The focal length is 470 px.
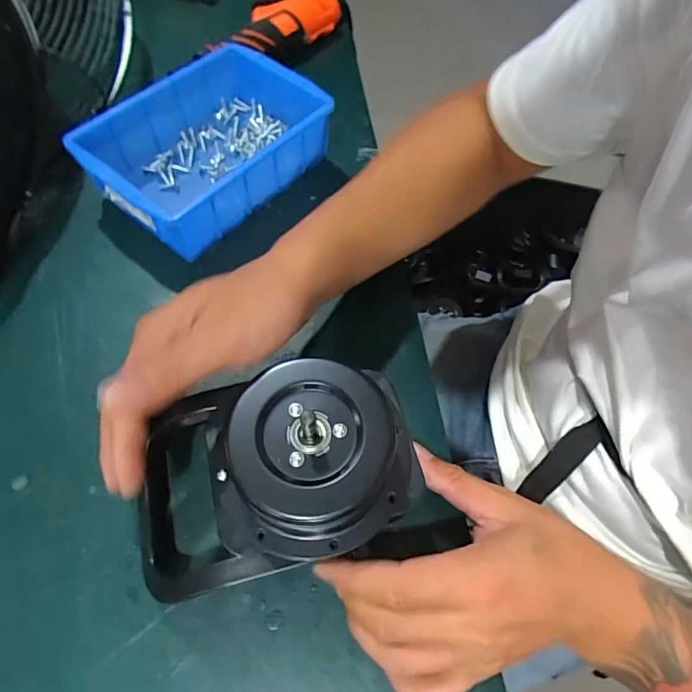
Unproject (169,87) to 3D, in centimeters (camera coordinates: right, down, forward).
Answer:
(-16.6, -24.3, 43.9)

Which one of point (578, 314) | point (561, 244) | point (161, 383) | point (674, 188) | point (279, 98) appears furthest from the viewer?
point (561, 244)

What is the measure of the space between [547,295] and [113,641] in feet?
1.617

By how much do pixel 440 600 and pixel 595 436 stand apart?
0.737 feet

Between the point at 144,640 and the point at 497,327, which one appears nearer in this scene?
the point at 144,640

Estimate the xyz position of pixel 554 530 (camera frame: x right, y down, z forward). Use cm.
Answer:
(11.8, 10.4, 26.4)

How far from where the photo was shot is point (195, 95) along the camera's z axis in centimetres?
46.0

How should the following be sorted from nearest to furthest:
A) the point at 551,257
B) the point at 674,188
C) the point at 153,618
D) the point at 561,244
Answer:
the point at 674,188 → the point at 153,618 → the point at 561,244 → the point at 551,257

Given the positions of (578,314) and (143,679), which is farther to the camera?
(578,314)

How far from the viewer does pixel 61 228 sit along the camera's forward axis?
1.382ft

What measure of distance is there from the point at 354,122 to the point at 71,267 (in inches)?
12.18

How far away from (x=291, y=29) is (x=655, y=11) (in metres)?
0.411

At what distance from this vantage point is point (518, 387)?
0.467 meters

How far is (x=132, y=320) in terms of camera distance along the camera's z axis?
373 millimetres

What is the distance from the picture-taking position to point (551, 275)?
114.8 cm

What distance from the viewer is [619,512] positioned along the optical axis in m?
0.368

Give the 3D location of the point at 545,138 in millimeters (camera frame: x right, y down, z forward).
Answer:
(140, -146, 329)

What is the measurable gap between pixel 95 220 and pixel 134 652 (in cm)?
34.1

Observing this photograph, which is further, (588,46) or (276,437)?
(588,46)

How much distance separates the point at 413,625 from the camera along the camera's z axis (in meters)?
0.237

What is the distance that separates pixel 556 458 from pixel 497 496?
0.148 m

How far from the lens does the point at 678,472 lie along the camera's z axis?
31.9cm

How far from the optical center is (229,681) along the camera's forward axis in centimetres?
26.8
